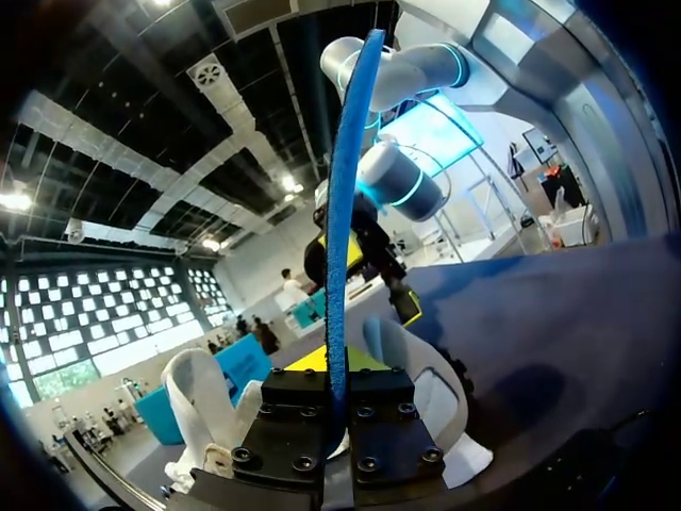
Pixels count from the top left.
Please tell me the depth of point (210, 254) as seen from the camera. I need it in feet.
Its depth is about 23.0 feet.
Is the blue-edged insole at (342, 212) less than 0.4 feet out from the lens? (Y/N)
Y
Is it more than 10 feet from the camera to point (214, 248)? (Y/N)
Y
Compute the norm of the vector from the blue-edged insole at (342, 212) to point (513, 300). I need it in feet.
Roughly 0.9 feet in a straight line.
